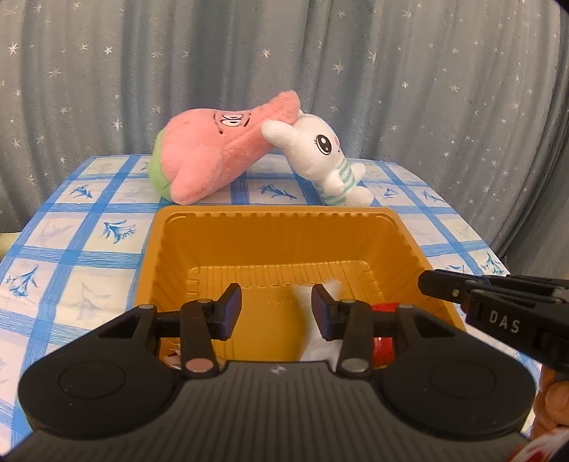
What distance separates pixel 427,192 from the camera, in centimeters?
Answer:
around 52.9 centimeters
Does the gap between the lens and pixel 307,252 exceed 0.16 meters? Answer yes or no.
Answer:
yes
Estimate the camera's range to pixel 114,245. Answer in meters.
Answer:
around 0.291 meters
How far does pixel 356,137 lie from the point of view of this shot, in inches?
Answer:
around 22.9 inches
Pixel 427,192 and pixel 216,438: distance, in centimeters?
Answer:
around 61.5 centimeters
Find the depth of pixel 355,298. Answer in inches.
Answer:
around 10.8 inches
